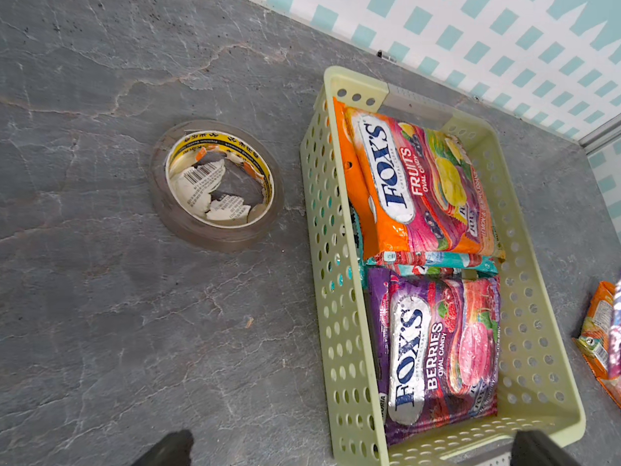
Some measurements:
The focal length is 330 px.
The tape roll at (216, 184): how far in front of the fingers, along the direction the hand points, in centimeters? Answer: 19.2
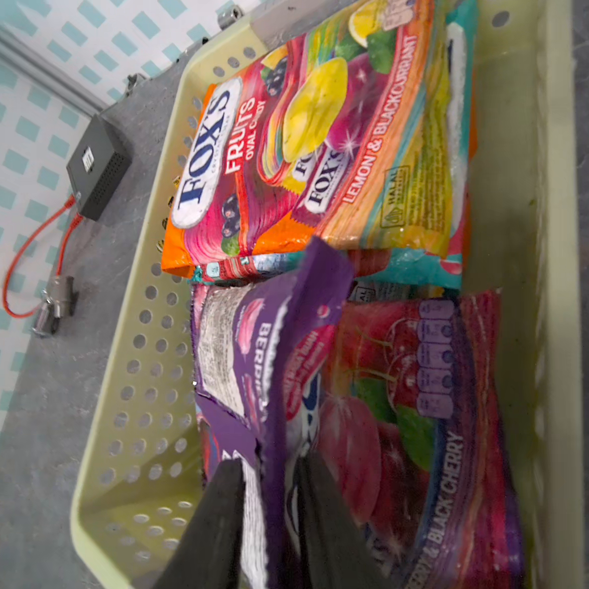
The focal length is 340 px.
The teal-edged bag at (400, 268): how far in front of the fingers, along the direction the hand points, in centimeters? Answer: 5.6
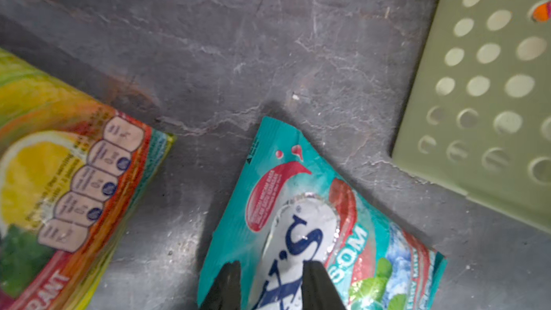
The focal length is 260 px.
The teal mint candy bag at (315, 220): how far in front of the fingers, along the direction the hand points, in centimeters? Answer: 2.2
